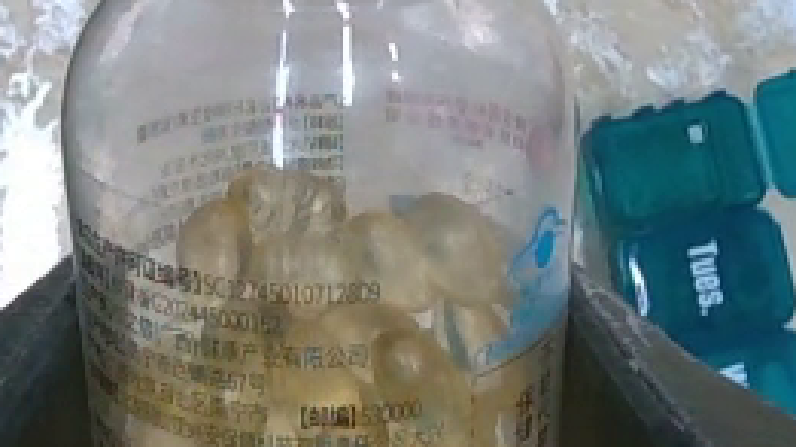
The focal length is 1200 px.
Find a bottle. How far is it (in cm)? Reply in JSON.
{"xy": [323, 114], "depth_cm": 10.0}
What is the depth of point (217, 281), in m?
0.103
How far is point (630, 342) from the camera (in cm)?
11.4
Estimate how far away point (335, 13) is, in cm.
9.9
